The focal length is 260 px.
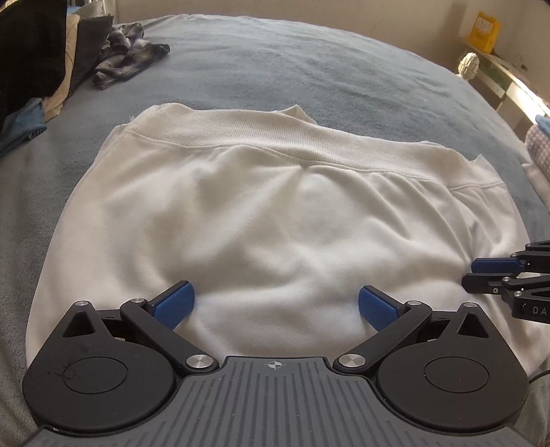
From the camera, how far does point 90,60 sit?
0.294 meters

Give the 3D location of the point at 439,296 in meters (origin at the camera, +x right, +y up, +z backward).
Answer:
(0.117, -0.054, -0.150)

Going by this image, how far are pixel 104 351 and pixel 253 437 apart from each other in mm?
48

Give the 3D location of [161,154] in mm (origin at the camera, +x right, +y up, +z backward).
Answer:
(-97, 56, -192)

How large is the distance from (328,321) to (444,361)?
0.089 m

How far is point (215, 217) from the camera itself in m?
0.164

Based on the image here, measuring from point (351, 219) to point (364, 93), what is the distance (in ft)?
0.901

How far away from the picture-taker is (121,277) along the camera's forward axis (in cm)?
12.9

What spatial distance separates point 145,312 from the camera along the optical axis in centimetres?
8.1

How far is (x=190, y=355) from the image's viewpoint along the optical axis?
2.39 inches

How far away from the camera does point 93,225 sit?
0.142 meters

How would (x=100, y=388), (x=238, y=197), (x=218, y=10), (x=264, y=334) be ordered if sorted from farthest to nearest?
(x=218, y=10), (x=238, y=197), (x=264, y=334), (x=100, y=388)

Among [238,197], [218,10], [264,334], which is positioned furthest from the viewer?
[218,10]

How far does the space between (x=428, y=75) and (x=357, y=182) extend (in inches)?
23.49

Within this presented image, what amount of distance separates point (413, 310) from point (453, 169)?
0.254m

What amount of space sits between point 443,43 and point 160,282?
74.33 inches

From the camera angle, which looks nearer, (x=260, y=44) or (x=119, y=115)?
(x=119, y=115)

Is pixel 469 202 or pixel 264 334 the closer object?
pixel 264 334

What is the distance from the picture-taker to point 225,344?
122 mm

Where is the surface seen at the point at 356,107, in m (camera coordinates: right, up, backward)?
(0.110, 0.158, -0.315)

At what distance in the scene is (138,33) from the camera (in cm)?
38.6

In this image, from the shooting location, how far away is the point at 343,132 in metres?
0.250

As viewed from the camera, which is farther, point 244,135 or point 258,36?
point 258,36
